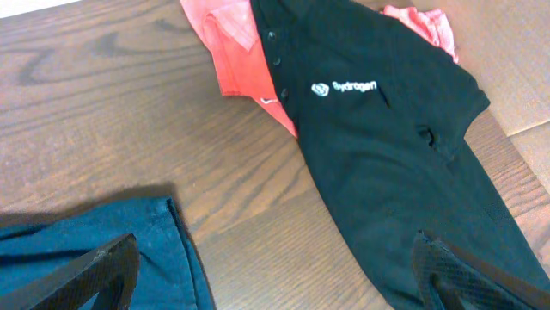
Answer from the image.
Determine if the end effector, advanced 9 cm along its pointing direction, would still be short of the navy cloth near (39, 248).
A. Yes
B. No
A
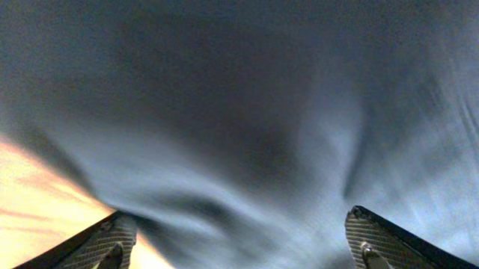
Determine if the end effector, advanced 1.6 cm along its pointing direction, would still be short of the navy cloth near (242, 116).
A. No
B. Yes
B
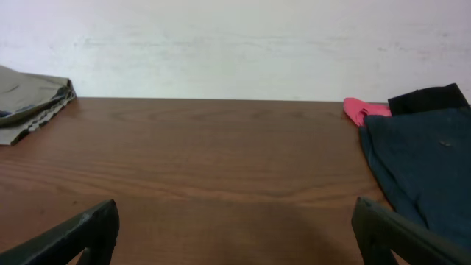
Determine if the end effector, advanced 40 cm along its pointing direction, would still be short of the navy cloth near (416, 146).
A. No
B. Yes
A
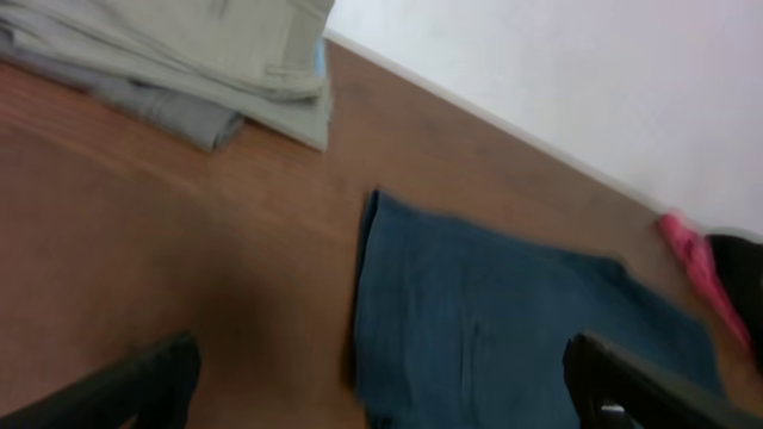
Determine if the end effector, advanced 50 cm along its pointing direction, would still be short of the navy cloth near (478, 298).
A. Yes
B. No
B
